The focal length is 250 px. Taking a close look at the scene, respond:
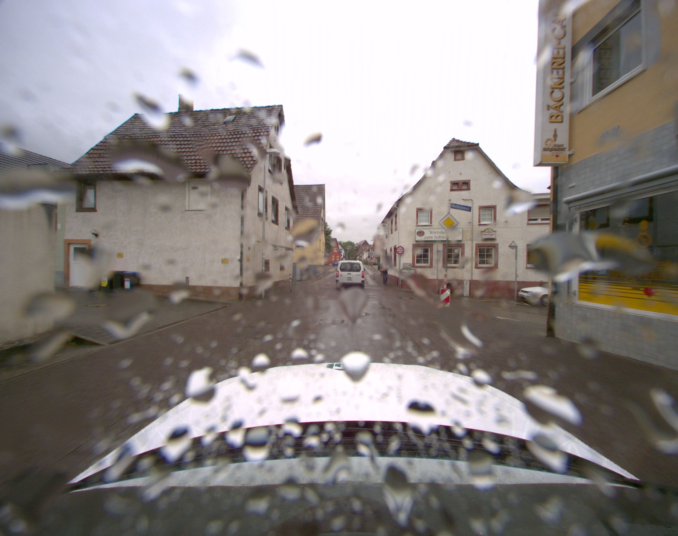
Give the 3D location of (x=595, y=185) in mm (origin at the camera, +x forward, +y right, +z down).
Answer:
(5114, 5085, -1603)

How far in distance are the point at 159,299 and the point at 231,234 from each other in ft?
12.3

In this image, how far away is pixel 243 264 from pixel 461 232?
537 inches

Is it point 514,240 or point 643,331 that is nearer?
point 643,331

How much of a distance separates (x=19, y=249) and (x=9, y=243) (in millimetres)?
143

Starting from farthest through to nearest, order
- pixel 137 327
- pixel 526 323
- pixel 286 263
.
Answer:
1. pixel 286 263
2. pixel 526 323
3. pixel 137 327

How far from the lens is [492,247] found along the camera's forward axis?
16.6m

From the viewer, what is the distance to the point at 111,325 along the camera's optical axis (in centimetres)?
567

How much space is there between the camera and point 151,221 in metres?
10.7

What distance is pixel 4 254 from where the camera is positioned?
3.86 metres

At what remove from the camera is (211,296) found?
10399 millimetres

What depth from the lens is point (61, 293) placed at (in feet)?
15.2

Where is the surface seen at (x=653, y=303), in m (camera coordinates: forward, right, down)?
(4.18, 5.10, 0.60)

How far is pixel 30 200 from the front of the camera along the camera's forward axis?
416cm

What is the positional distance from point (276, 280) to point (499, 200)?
14.8 meters

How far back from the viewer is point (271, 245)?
1296cm

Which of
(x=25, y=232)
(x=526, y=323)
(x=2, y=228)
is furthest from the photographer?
(x=526, y=323)

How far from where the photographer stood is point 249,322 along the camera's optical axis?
22.4ft

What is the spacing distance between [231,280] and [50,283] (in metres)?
5.88

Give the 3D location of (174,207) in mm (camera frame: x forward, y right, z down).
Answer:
(10583, -7076, -2407)

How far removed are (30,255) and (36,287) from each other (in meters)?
0.54

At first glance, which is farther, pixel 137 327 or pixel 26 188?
pixel 137 327

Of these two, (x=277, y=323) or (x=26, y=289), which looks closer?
(x=26, y=289)
